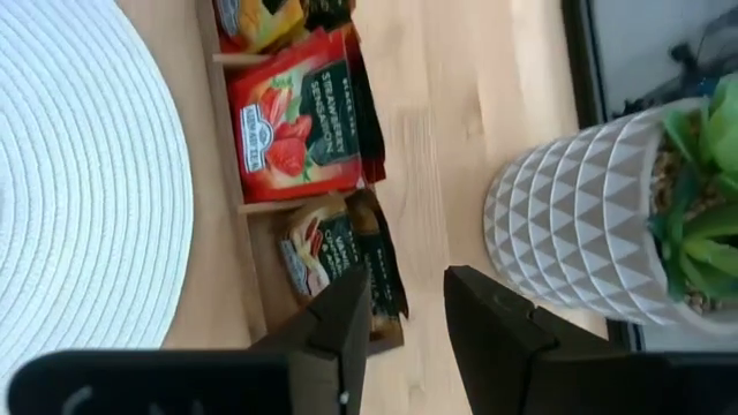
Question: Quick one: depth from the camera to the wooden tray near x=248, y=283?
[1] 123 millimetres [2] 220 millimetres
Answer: [2]

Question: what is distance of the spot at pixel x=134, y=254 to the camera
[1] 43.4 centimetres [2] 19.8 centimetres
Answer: [2]

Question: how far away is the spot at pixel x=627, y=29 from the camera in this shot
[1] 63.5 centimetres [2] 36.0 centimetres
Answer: [2]

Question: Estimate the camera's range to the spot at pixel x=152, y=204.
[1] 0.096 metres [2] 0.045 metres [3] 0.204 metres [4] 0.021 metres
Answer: [3]

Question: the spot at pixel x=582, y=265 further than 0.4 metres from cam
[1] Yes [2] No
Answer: [2]

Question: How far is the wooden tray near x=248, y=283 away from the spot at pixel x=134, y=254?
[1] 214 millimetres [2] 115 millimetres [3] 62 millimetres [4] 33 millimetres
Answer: [3]

